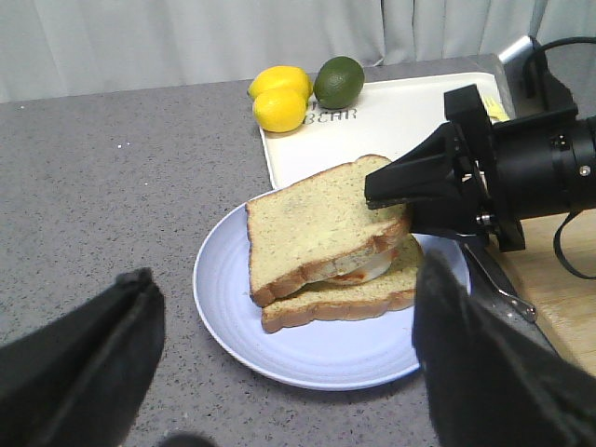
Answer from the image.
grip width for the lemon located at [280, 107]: 6.8 centimetres
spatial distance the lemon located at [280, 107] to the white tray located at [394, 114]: 17.1 centimetres
